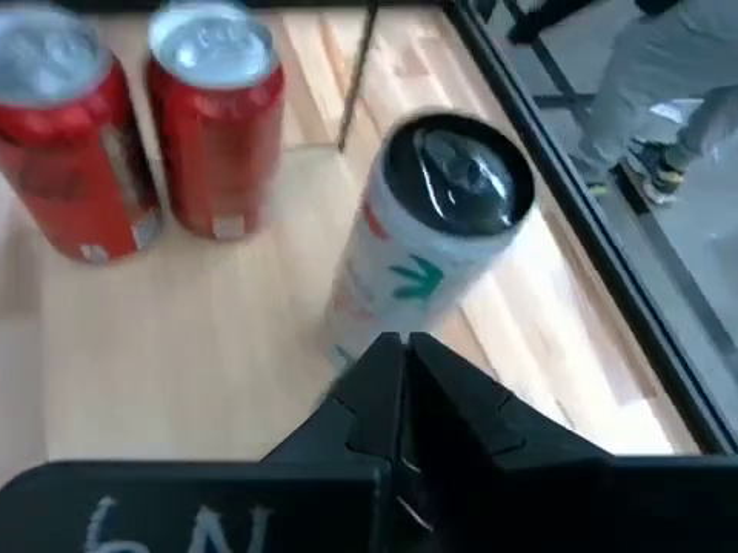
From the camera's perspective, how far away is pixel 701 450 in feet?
1.18

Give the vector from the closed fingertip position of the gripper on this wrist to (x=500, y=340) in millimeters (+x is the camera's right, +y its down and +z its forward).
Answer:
(86, 29, 259)

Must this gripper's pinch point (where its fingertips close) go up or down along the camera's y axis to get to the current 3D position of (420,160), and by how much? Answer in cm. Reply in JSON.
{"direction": "up", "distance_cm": 5.7}

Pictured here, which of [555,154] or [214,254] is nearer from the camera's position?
[214,254]

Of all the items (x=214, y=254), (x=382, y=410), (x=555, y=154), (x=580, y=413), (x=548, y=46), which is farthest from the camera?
(x=548, y=46)

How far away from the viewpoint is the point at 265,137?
0.792 ft

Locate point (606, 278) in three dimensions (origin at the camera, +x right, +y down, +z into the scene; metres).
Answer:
(0.196, 0.002, 0.412)

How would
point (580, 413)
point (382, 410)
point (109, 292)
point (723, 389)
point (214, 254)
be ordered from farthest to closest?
1. point (723, 389)
2. point (580, 413)
3. point (214, 254)
4. point (109, 292)
5. point (382, 410)

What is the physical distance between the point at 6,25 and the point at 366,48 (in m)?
0.17

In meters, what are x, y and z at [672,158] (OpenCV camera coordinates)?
(1.002, -0.389, 1.642)

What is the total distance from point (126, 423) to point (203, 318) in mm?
67

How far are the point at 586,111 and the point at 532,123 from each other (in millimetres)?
1605

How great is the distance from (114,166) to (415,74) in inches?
13.49

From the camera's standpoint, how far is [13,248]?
0.33 metres

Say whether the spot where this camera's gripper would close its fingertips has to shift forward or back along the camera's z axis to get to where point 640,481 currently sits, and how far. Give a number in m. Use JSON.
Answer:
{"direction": "back", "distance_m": 0.074}

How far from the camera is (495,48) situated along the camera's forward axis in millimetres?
506

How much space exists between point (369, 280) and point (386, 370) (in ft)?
0.37

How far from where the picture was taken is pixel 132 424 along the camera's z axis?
0.25 metres

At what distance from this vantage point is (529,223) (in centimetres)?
42.8

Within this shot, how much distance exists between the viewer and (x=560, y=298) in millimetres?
398

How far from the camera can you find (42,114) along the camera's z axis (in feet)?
0.62

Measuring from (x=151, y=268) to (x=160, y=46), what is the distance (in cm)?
13.0

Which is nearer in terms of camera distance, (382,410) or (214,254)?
(382,410)

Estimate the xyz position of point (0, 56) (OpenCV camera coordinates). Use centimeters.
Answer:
(-14.2, -8.5, 19.0)

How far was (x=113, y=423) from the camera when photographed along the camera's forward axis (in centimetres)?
25.1

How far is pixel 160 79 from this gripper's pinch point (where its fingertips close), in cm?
17.3

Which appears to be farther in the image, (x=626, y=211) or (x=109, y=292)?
(x=626, y=211)
